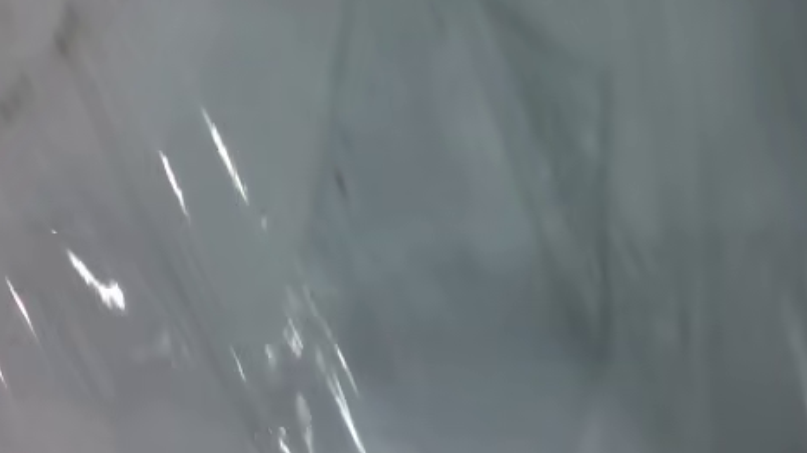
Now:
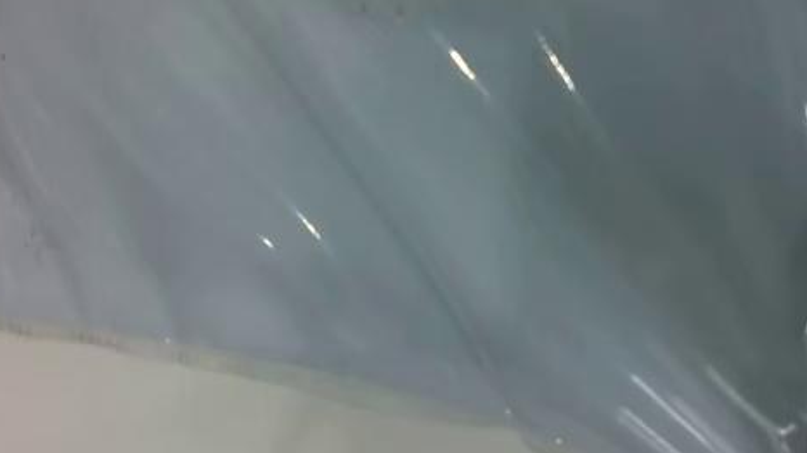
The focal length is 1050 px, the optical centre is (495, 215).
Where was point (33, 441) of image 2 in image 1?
out of view
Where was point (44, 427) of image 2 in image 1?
out of view
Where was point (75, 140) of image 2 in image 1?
out of view
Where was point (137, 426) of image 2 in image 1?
out of view
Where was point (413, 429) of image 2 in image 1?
out of view
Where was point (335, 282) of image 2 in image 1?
out of view
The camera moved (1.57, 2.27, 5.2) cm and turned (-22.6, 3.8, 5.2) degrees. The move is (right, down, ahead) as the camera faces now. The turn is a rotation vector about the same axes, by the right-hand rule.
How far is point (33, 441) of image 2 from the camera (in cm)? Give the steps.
Match in image 1: out of view, so can't triangulate
Estimated depth ≈ 21.7 cm
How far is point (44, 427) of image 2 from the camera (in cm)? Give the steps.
Match in image 1: out of view, so can't triangulate
Estimated depth ≈ 21.7 cm
